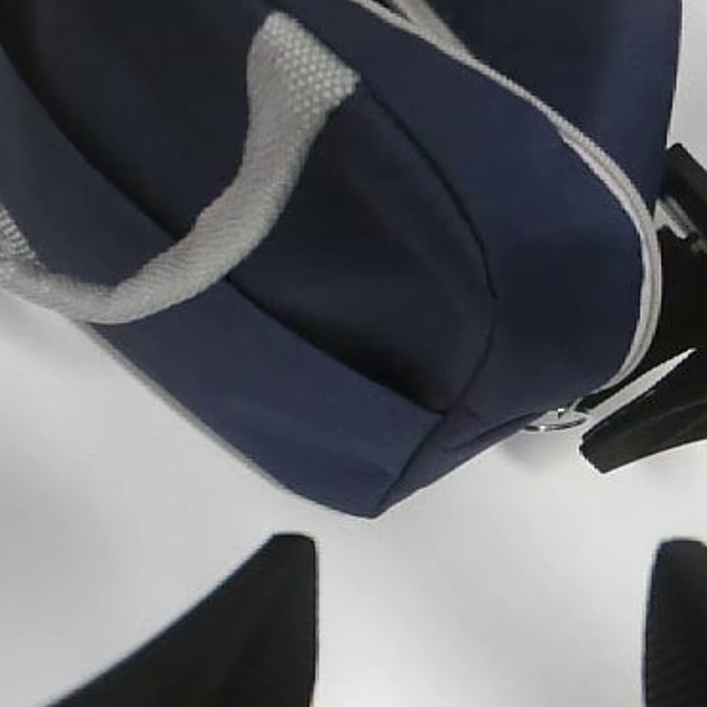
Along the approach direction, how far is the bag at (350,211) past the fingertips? 0.099 metres.
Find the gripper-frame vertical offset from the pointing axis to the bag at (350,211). Up 0.040 metres.
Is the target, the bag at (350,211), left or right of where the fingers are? Left.
